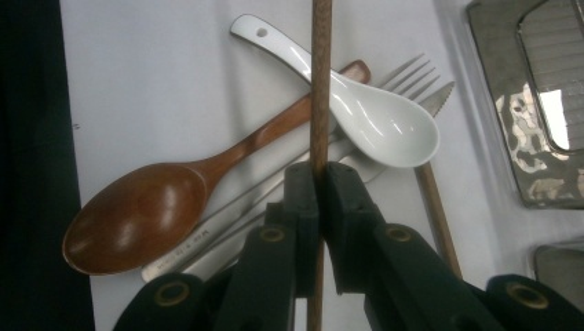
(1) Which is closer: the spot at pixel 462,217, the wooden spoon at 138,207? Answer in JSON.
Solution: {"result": "wooden spoon at 138,207"}
